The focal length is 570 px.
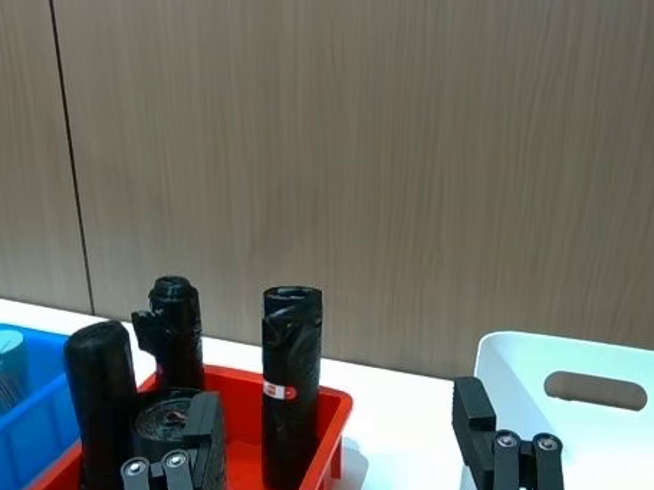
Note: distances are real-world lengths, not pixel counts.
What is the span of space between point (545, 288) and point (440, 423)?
0.165 metres

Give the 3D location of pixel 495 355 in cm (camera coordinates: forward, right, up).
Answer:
(47.2, 13.9, -9.2)

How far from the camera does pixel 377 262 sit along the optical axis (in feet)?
1.960

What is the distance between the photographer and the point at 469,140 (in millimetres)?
527

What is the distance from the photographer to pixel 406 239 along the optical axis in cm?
57.9

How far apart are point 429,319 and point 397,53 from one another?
272 millimetres

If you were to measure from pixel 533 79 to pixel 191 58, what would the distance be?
1.117ft

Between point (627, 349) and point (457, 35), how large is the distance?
0.988ft

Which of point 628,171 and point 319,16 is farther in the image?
point 319,16

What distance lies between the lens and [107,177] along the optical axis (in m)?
0.666

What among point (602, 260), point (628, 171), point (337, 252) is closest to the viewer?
point (628, 171)

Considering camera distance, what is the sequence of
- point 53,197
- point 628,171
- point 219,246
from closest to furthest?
point 628,171
point 219,246
point 53,197

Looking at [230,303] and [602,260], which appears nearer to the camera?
[602,260]

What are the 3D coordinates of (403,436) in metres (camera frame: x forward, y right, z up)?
(0.530, 0.071, -0.177)

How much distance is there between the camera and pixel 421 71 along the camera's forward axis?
51.9 centimetres

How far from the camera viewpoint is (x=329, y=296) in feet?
2.064

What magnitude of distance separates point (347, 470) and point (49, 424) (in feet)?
0.835

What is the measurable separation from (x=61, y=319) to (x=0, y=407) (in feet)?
0.765

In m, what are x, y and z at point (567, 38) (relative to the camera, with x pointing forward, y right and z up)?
(0.473, 0.204, 0.176)

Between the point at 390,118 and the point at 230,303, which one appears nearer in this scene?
the point at 390,118

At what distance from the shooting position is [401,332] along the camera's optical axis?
24.28 inches

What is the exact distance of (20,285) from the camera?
2.504 ft

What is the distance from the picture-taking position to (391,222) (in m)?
0.578
